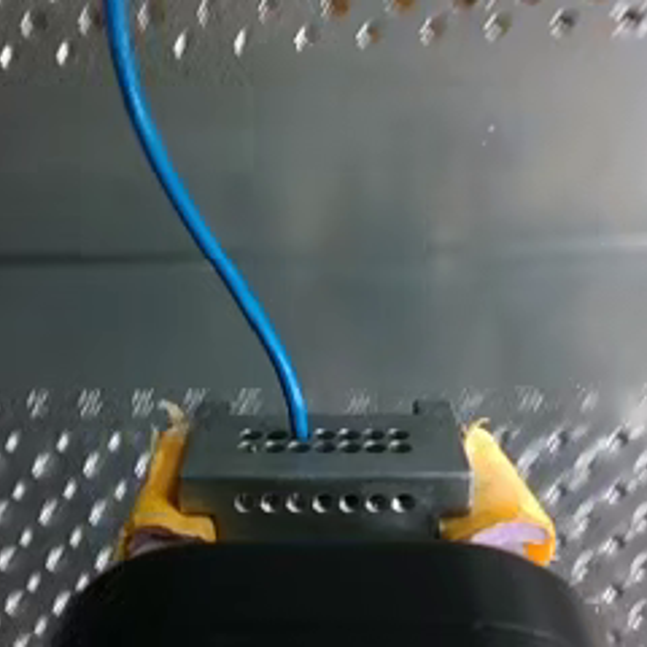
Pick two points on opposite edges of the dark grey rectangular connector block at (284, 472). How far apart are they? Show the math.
Real size ≈ 4.3 cm
Edge pixels: (181, 474), (467, 470)
Size in pixels = √((467 - 181)² + (474 - 470)²) = 286 px
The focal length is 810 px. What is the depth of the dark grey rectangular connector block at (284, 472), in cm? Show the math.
Distance from the camera = focal length · real size / size in pixels = 810 · 4.3 / 286 = 12.2 cm
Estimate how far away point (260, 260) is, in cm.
28.0
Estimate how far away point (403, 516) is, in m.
0.121
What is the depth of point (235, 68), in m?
0.265
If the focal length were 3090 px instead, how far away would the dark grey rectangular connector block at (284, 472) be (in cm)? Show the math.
Distance from the camera = focal length · real size / size in pixels = 3090 · 4.3 / 286 = 46.5 cm
